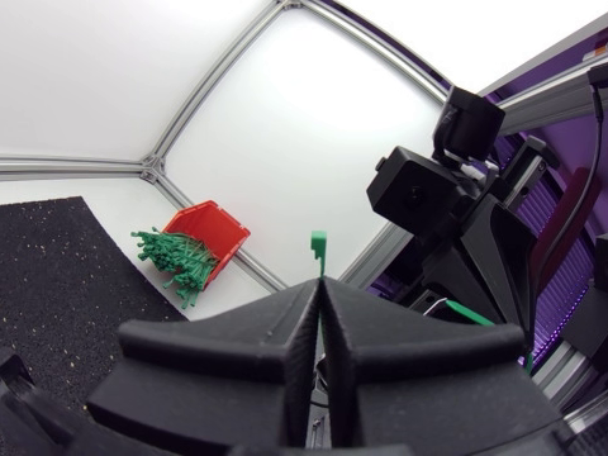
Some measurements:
(1) Which one is more in the foreground, the spot at pixel (134,38) or the red box seen at (209,227)?
A) the spot at pixel (134,38)
B) the red box seen at (209,227)
Solution: A
(2) Find the depth of the spot at pixel (340,210).
A) 1.439 meters
B) 2.535 meters
C) 0.817 meters
Solution: C
(3) So how much further back is the spot at pixel (143,186) than the spot at pixel (126,276), then?
A) 0.600 meters
B) 0.328 meters
Solution: B
(4) the camera and the spot at pixel (160,103) less than 0.4 meters apart?
A) Yes
B) No
Solution: B
(5) distance from camera to the spot at pixel (236,169)?
A) 6.524 meters
B) 3.288 meters
C) 1.658 meters
D) 0.835 meters
Solution: D
(6) is the camera less than 1 meter away from the spot at pixel (435,57)
A) Yes
B) No
Solution: A
(7) Please estimate how far the red box seen at (209,227) lies from the spot at pixel (134,38).
A) 0.861 meters
B) 1.427 meters
C) 0.520 meters
Solution: C
